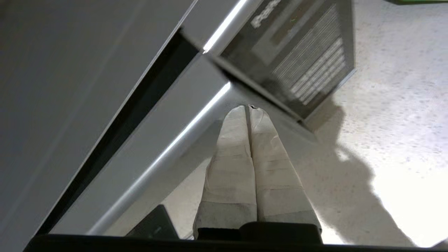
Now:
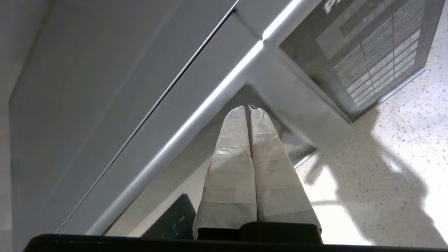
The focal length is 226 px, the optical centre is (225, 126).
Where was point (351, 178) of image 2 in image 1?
[308, 170]
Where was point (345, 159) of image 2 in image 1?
[302, 153]
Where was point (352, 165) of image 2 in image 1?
[308, 158]
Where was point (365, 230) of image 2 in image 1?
[324, 216]
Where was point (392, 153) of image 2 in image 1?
[339, 144]
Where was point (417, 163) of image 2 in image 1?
[360, 151]
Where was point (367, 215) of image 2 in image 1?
[325, 202]
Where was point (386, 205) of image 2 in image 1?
[339, 191]
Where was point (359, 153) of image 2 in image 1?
[313, 146]
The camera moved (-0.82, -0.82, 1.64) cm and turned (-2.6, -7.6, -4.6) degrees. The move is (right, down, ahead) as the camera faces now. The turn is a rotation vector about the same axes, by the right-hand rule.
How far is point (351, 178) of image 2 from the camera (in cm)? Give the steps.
In image 1: (308, 170)
Lens distortion: small
Without the rotation = (308, 170) rotated by (2.6, 7.6, 4.6) degrees = (339, 170)
Parallax in x = 339 − 351 = -12 px
Pixels from centre = 339 − 225 = 114 px
Depth = (focal length × move right − pixels from centre × move ahead) ÷ parallax = (226 × (-0.82) − 114 × 1.64) ÷ (-12) = (-185.32 − 186.96) ÷ (-12) = -372.28 ÷ (-12) = 31.0 cm
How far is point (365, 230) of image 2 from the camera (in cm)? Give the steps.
In image 1: (324, 216)
Lens distortion: small
Without the rotation = (324, 216) rotated by (2.6, 7.6, 4.6) degrees = (352, 219)
Parallax in x = 352 − 365 = -13 px
Pixels from centre = 352 − 225 = 127 px
Depth = (focal length × move right − pixels from centre × move ahead) ÷ parallax = (226 × (-0.82) − 127 × 1.64) ÷ (-13) = (-185.32 − 208.28) ÷ (-13) = -393.6 ÷ (-13) = 30.3 cm
